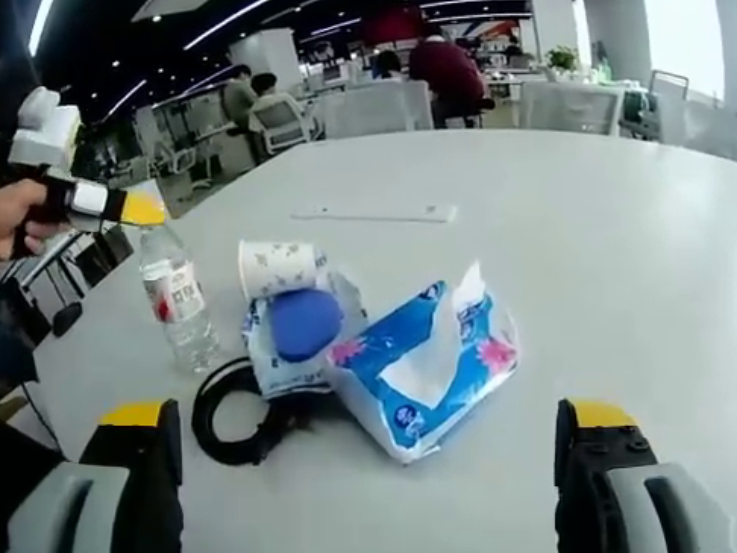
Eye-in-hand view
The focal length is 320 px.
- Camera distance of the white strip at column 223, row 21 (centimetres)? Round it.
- I'd say 359 cm.
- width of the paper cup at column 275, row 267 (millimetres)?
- My estimate is 57 mm.
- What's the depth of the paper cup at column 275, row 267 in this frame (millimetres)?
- Its depth is about 347 mm.
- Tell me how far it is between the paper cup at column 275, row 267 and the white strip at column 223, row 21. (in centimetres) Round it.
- Estimated: 533 cm.
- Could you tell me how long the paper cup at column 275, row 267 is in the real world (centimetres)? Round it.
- I'd put the paper cup at column 275, row 267 at 9 cm.
